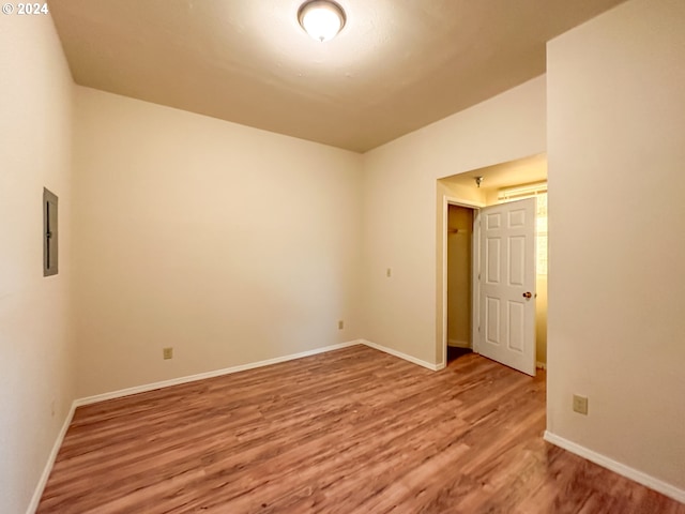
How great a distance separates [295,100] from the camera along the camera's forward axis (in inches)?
114

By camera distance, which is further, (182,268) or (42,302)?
(182,268)

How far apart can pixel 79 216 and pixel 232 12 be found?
2.17 m

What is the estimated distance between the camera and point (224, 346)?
132 inches

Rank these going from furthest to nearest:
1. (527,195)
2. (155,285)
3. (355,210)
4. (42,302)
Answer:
(355,210) → (527,195) → (155,285) → (42,302)

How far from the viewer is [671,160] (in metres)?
1.65

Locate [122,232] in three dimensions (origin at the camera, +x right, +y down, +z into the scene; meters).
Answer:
(-2.08, -0.23, 2.82)

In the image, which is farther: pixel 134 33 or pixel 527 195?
pixel 527 195

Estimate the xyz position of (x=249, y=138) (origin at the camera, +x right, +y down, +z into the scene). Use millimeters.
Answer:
(-1089, -1391, 3520)

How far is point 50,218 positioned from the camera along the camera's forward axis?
6.37 feet

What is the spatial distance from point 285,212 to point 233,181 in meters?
0.71

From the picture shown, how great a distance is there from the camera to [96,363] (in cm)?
273

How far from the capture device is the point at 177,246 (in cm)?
308

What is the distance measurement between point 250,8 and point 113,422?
3.16 metres

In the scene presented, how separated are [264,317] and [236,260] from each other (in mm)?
772

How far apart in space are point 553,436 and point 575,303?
96 cm

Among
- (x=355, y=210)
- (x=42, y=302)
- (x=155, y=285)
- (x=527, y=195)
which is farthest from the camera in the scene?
(x=355, y=210)

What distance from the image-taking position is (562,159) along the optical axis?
2.06m

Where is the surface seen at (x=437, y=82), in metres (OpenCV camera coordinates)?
(0.83, -1.52, 2.61)

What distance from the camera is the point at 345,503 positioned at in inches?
63.3

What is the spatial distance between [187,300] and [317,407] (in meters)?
1.73

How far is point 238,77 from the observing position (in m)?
2.52

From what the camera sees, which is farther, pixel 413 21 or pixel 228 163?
pixel 228 163
